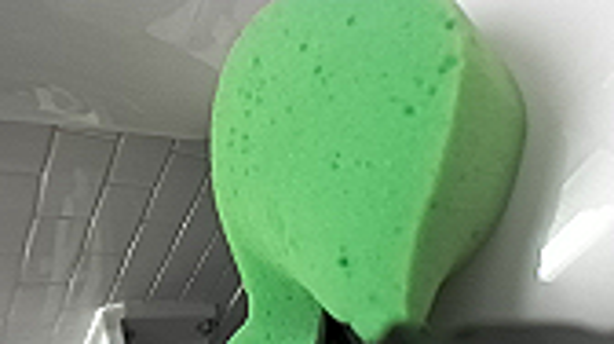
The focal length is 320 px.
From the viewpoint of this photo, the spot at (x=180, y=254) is 70.0 cm away.
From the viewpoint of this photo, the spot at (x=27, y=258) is 53.4 cm away.
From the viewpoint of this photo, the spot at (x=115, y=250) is 61.1 cm away.
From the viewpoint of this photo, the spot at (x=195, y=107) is 31.5 cm away.
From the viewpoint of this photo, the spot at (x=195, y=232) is 68.0 cm away.
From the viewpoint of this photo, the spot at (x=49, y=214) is 50.6 cm away.
